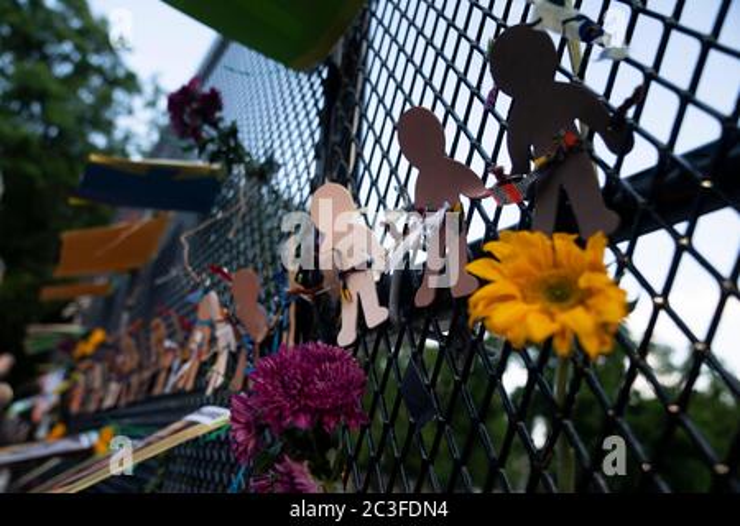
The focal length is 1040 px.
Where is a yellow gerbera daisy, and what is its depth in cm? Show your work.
Location: (548, 291)
Edge pixels: (467, 270), (625, 313)
Apparent size = √((625 − 467)² + (313 − 270)²) = 164 px
Physical size ≈ 9.1 cm
Distance = focal length × physical size ÷ apparent size = 1040 × 9.1 ÷ 164 = 57.7 cm
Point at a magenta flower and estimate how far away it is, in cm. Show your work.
Location: (309, 388)
Edge pixels: (254, 387), (364, 390)
Apparent size = √((364 − 254)² + (390 − 387)²) = 110 px
Physical size ≈ 7.8 cm
Distance = focal length × physical size ÷ apparent size = 1040 × 7.8 ÷ 110 = 73.7 cm
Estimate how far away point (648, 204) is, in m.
0.627
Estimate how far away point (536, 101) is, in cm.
66.7
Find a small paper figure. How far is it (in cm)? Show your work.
Location: (553, 130)
Edge pixels: (512, 27), (594, 232)
Apparent size = √((594 − 512)² + (232 − 27)²) = 221 px
Physical size ≈ 14.1 cm
Distance = focal length × physical size ÷ apparent size = 1040 × 14.1 ÷ 221 = 66.4 cm
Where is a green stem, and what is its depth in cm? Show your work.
Location: (563, 442)
Edge pixels: (561, 357), (566, 492)
Apparent size = √((566 − 561)² + (492 − 357)²) = 135 px
Physical size ≈ 8.4 cm
Distance = focal length × physical size ÷ apparent size = 1040 × 8.4 ÷ 135 = 64.7 cm
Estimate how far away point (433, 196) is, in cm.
76.8
